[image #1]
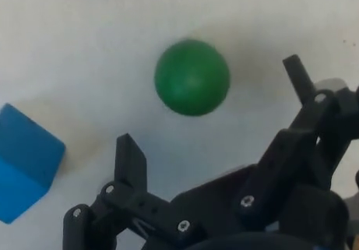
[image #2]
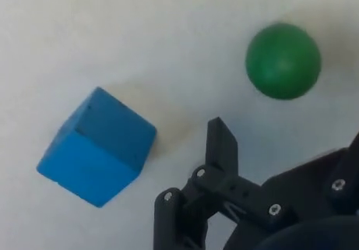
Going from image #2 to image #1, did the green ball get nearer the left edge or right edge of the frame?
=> Left edge.
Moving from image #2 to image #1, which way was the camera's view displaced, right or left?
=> Right.
